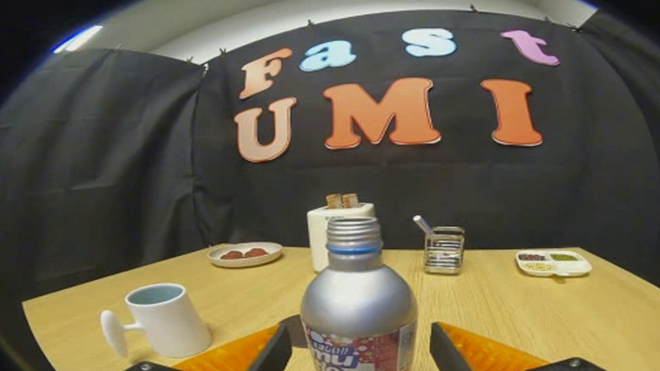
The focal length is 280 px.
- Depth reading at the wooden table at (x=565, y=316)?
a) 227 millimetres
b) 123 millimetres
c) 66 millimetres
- a
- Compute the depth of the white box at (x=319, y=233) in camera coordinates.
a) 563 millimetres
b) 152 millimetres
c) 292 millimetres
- a
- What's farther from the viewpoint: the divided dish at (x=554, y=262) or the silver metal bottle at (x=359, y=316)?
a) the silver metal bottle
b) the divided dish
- b
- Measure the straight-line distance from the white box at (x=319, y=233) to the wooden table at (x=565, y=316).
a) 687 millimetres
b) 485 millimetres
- b
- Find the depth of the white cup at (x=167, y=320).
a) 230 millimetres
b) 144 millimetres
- a
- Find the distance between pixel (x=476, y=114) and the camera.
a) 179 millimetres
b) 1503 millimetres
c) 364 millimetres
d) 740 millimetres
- d
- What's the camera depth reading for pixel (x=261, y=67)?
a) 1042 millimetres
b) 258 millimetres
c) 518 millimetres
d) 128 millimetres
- a
